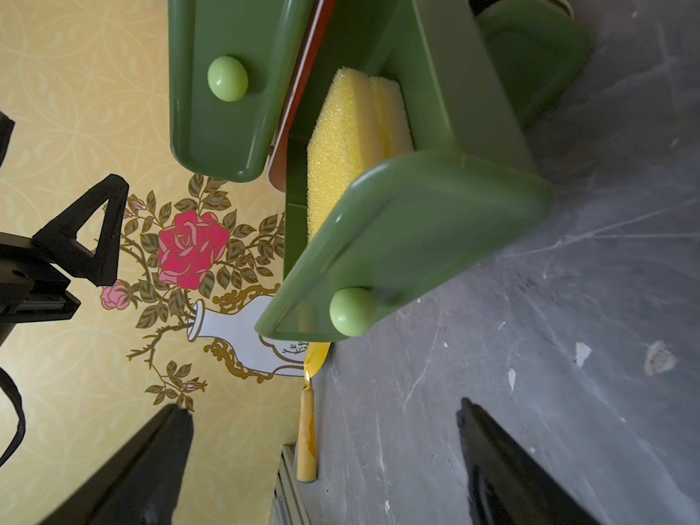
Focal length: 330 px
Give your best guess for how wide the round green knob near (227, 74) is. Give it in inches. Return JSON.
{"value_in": 0.9}

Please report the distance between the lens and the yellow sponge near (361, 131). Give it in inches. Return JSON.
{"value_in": 7.3}

